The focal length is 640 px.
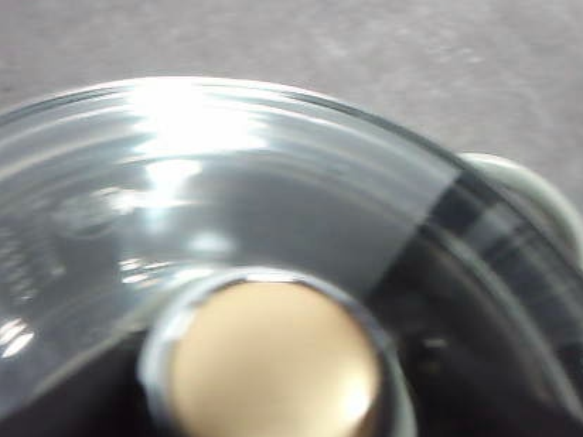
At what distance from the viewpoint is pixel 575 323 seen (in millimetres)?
188

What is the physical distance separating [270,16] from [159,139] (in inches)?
10.67

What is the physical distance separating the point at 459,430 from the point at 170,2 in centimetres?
40.1

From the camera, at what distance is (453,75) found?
0.45 metres

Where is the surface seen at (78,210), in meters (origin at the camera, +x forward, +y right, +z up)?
(0.205, -0.068, 0.003)

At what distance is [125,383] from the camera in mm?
108

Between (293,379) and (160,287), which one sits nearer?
(293,379)

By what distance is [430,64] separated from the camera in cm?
45.3

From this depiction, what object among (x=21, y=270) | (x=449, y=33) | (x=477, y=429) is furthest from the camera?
(x=449, y=33)

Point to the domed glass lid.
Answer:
(170, 146)

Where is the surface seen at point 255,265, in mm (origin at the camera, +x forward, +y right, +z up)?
(219, -12, -16)

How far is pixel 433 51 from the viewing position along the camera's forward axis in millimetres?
459

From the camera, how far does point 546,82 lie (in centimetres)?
46.1

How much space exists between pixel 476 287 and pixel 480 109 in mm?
263

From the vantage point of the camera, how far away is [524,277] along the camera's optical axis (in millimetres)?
197

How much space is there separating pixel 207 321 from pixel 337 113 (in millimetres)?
118

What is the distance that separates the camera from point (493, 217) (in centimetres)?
20.4

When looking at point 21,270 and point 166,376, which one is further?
point 21,270
